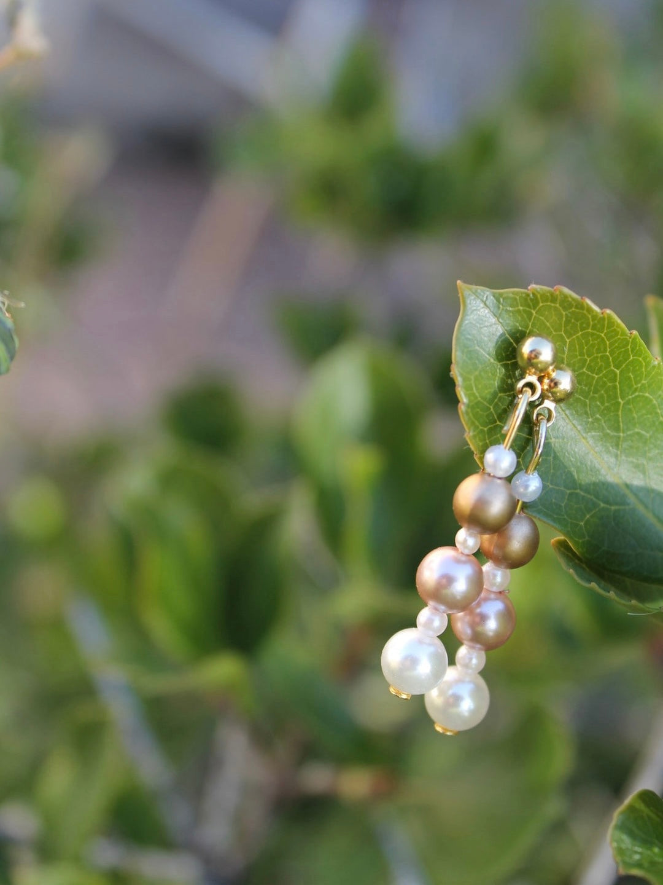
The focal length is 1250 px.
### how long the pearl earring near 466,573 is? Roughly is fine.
2 inches.

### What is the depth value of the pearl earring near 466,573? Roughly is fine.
6 inches.

